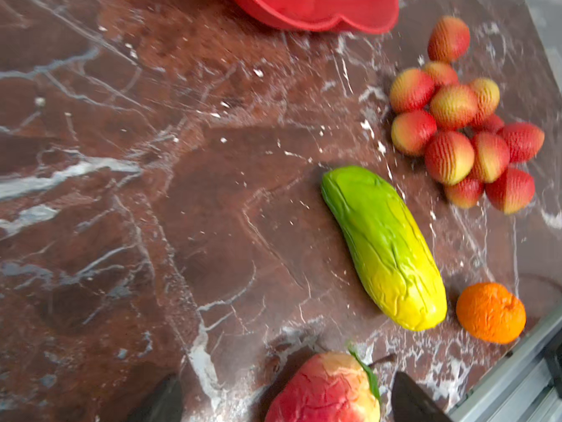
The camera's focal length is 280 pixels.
[request] If the strawberry-like fruit @ <510, 193> were pushed a little toward the left edge of the frame, would it get farther from the centre?
1: yes
2: no
[reply] 2
[request] Would the right arm have the shorter reach to the orange fruit @ <490, 311>, if arms stood at the photo's left and right edges?
1: yes
2: no
[reply] 1
[request] With y measured upward from the image's bottom edge, which of the strawberry-like fruit @ <510, 193> or the orange fruit @ <490, 311> comes first when sorting by y ascending?
1: the strawberry-like fruit
2: the orange fruit
[reply] 2
